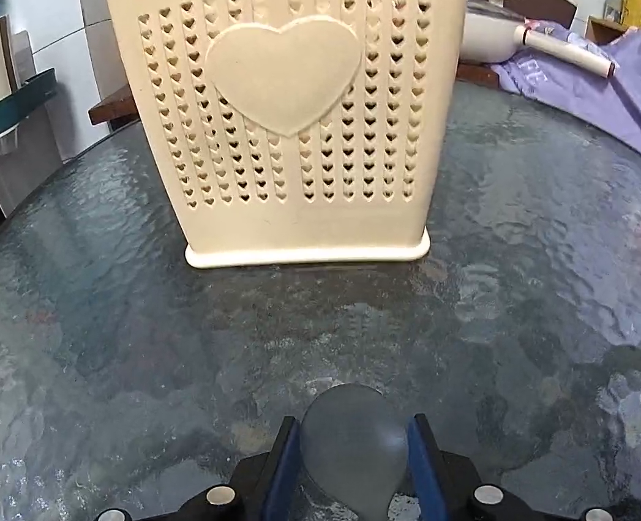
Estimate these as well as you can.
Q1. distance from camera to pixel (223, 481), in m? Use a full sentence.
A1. From the viewpoint of this photo, pixel (223, 481) is 0.11 m away.

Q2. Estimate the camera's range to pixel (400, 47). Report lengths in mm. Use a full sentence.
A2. The range from the camera to pixel (400, 47) is 121 mm.

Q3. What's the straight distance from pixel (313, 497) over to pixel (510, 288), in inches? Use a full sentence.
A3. The estimated distance from pixel (510, 288) to pixel (313, 497) is 5 in.

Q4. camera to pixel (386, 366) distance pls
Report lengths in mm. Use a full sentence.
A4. From where the picture was taken, pixel (386, 366) is about 146 mm away.

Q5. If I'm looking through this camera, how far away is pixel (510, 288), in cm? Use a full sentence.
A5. The range from the camera to pixel (510, 288) is 18 cm.

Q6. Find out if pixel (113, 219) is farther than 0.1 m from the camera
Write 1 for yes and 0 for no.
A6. 1

